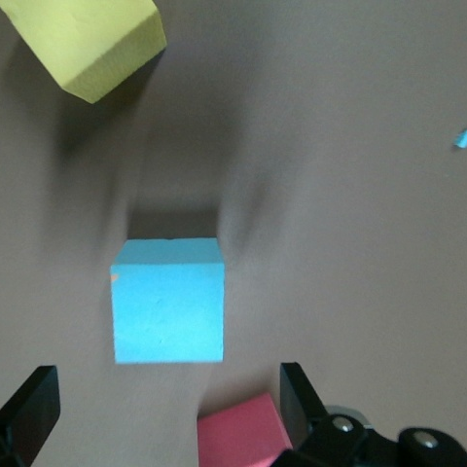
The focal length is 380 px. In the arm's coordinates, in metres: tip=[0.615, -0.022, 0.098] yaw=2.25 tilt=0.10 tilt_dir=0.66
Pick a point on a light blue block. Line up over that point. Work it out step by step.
Light blue block: at (167, 281)
Where the gripper would land: (174, 326)
Offset right in the image ≈ -0.003 m
Offset up in the image ≈ 0.026 m
Image right, in the arm's axes = (cos(yaw), sin(yaw)) = (cos(2.25), sin(2.25)) = (-0.628, 0.778)
Image up, in the arm's axes = (-sin(yaw), cos(yaw)) = (-0.778, -0.628)
Move = offset right × image right + offset up × image up = -0.003 × (-0.628, 0.778) + 0.026 × (-0.778, -0.628) = (-0.018, -0.019) m
Target = tip + move = (0.615, -0.022) + (-0.018, -0.019) = (0.597, -0.041) m
Distance to move = √((-0.018)² + (-0.019)²) = 0.026 m
Already lined up (within 0.02 m)? 0.026 ≥ 0.02, so no
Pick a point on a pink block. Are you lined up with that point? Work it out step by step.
Pink block: at (245, 435)
Where the gripper would land: (174, 326)
Offset right in the image ≈ 0.045 m
Offset up in the image ≈ -0.093 m
Image right, in the arm's axes = (cos(yaw), sin(yaw)) = (cos(2.25), sin(2.25)) = (-0.628, 0.778)
Image up, in the arm's axes = (-sin(yaw), cos(yaw)) = (-0.778, -0.628)
Move = offset right × image right + offset up × image up = 0.045 × (-0.628, 0.778) + (-0.093) × (-0.778, -0.628) = (0.044, 0.093) m
Target = tip + move = (0.615, -0.022) + (0.044, 0.093) = (0.659, 0.071) m
Distance to move = √(0.044² + 0.093²) = 0.103 m
Lined up (within 0.02 m)? 0.103 ≥ 0.02, so no
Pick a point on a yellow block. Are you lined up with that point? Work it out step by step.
Yellow block: at (91, 43)
Where the gripper would land: (174, 326)
Offset right in the image ≈ -0.035 m
Offset up in the image ≈ 0.144 m
Image right, in the arm's axes = (cos(yaw), sin(yaw)) = (cos(2.25), sin(2.25)) = (-0.628, 0.778)
Image up, in the arm's axes = (-sin(yaw), cos(yaw)) = (-0.778, -0.628)
Move = offset right × image right + offset up × image up = -0.035 × (-0.628, 0.778) + 0.144 × (-0.778, -0.628) = (-0.090, -0.118) m
Target = tip + move = (0.615, -0.022) + (-0.090, -0.118) = (0.525, -0.140) m
Distance to move = √((-0.090)² + (-0.118)²) = 0.148 m
Lined up (within 0.02 m)? 0.148 ≥ 0.02, so no
